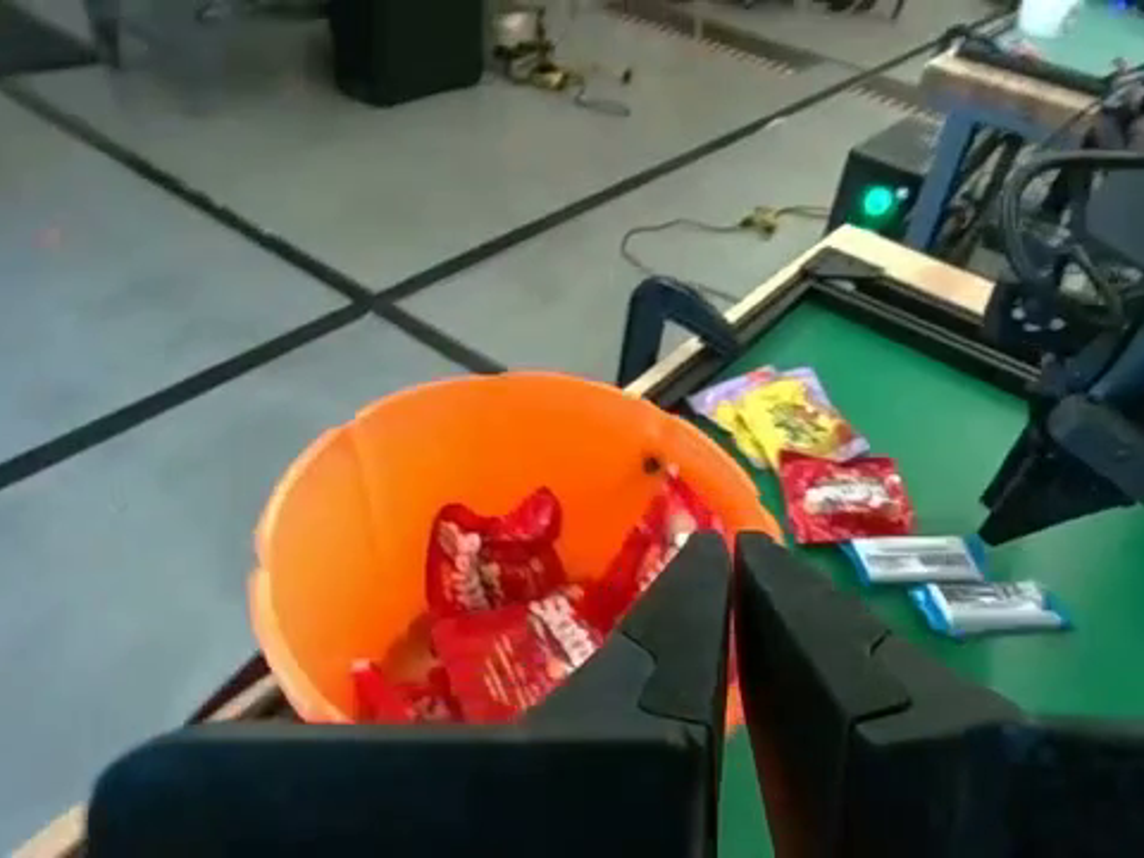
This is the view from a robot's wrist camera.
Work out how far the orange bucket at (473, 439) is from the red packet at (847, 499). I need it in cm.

24.7

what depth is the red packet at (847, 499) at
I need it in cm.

47.6

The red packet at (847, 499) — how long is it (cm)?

7.9

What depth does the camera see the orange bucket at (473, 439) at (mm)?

328

